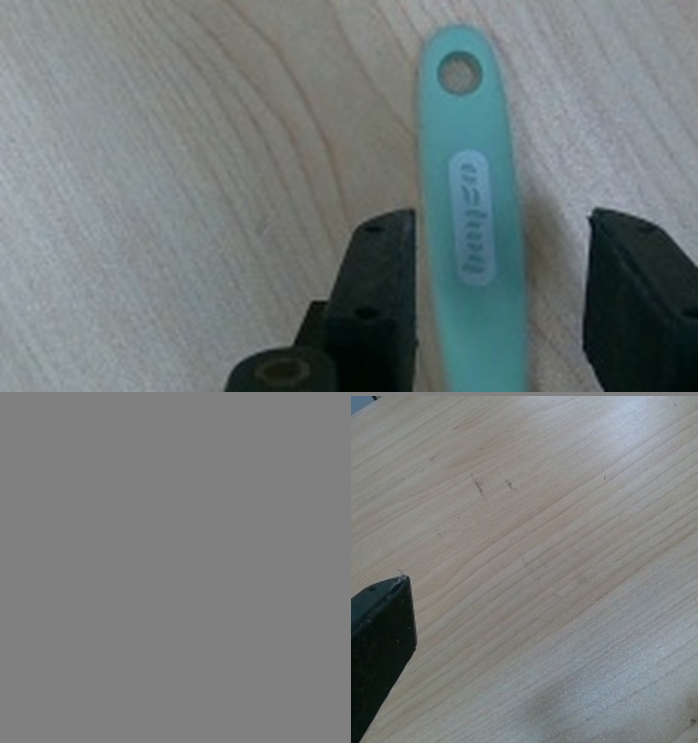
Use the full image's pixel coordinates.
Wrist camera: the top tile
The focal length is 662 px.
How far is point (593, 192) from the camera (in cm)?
12.7
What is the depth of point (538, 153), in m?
0.126
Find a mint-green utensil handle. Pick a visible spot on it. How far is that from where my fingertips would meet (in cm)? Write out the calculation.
Where the fingertips would meet: at (499, 259), depth: about 11.2 cm
Mint-green utensil handle: at (474, 162), depth: about 12.3 cm
Ahead = object depth - fingertip depth = 12.3 - 11.2 = 1.1 cm
Right of the fingertips: about -0.4 cm
Down from the fingertips: about -1.7 cm
Distance = sqrt(ahead^2 + right^2 + down^2) = sqrt(1.1^2 + (-0.4)^2 + (-1.7)^2) = 2.1 cm
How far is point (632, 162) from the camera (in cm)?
12.7
